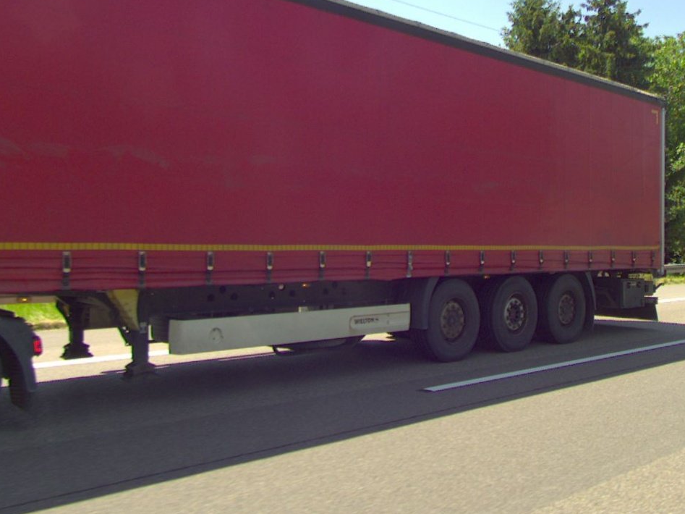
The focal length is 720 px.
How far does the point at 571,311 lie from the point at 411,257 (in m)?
3.72

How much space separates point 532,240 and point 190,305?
5127mm

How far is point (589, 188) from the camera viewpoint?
10921 mm

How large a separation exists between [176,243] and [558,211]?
6.09 m

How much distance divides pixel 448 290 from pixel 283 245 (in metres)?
2.57

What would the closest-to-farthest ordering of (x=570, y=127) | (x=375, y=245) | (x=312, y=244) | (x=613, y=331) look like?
(x=312, y=244), (x=375, y=245), (x=570, y=127), (x=613, y=331)

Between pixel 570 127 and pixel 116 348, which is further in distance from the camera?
pixel 570 127

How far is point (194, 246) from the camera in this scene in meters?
6.53

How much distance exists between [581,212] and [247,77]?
6.04 meters

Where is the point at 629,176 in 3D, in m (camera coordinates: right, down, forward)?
(4.71, -1.28, 11.69)

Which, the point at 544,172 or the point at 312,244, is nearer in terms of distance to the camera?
the point at 312,244

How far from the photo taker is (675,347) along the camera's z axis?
33.2ft

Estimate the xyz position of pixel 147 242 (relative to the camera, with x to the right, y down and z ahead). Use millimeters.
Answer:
(-1688, -118, 6231)

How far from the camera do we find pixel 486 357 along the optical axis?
9191mm

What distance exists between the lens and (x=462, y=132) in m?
8.98

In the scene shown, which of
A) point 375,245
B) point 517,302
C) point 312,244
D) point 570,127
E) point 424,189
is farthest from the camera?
point 570,127

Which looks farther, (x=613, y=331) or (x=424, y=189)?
(x=613, y=331)

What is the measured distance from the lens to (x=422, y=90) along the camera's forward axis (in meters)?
8.52

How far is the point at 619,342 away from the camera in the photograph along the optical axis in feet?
34.7

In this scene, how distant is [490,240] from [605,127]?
11.1ft

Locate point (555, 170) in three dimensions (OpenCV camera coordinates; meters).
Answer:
(3.08, -1.21, 10.31)

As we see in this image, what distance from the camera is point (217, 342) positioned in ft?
22.6

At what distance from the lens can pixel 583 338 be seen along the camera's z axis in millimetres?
10959
